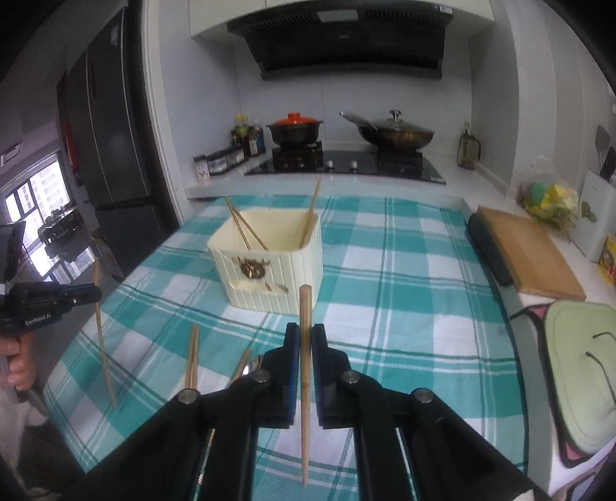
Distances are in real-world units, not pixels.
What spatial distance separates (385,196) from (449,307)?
0.448 metres

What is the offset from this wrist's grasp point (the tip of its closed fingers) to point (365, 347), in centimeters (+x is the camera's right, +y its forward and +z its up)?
(8.8, 19.2, -8.0)

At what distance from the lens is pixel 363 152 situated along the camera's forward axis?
1.041 metres

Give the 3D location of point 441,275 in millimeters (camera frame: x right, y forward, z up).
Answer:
(276, 416, -18)

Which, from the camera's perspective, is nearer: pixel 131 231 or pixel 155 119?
pixel 155 119

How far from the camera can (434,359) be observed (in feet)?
0.934

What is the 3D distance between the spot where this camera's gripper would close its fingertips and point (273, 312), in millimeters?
270

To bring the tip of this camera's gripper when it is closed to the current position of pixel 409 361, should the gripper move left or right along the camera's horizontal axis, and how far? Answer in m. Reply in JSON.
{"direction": "right", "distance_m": 0.149}

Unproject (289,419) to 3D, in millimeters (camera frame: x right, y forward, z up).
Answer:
(-4, 63, -48)

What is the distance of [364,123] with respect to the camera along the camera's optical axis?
647 mm

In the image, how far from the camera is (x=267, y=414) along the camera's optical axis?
0.210ft

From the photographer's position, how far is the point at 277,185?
0.772 metres

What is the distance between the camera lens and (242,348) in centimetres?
33.8

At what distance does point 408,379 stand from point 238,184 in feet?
2.630

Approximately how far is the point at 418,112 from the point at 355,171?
0.601m

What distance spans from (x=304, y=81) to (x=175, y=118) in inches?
26.97

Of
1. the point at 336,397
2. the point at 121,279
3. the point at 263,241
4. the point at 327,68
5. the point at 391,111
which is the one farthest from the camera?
the point at 121,279

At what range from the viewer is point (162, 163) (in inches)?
29.55

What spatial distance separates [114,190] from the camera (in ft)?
3.117

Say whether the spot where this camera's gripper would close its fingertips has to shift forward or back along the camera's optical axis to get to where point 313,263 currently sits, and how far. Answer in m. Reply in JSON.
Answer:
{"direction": "forward", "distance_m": 0.218}

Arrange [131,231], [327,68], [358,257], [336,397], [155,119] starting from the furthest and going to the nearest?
[131,231] → [327,68] → [155,119] → [358,257] → [336,397]

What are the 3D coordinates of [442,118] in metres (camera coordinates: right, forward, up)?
(0.703, 0.874, 0.751)

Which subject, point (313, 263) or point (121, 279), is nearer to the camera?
point (313, 263)

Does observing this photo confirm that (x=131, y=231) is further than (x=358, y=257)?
Yes

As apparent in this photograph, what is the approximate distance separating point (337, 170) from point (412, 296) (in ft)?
1.898

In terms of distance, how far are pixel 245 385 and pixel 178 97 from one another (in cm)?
109.2

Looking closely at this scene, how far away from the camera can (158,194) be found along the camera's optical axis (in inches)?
33.47
